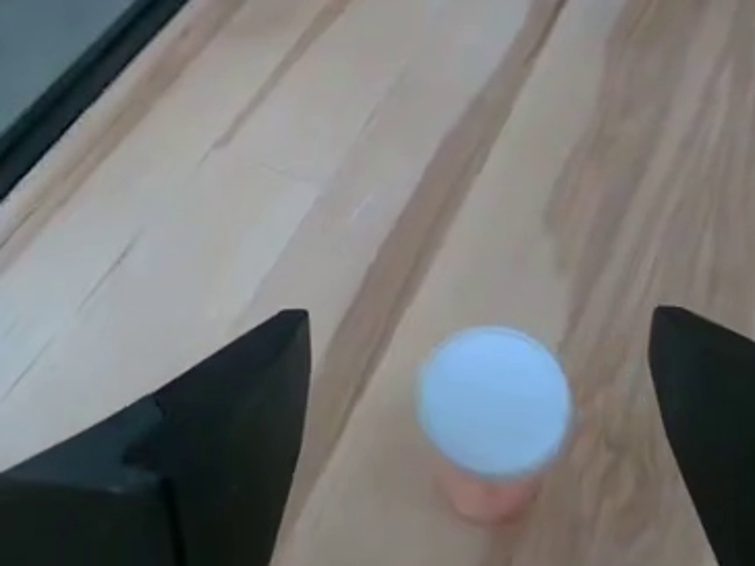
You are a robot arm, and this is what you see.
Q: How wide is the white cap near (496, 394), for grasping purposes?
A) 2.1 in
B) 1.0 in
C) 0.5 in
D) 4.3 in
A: B)
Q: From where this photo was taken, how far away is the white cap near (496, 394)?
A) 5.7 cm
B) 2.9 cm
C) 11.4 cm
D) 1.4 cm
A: C)
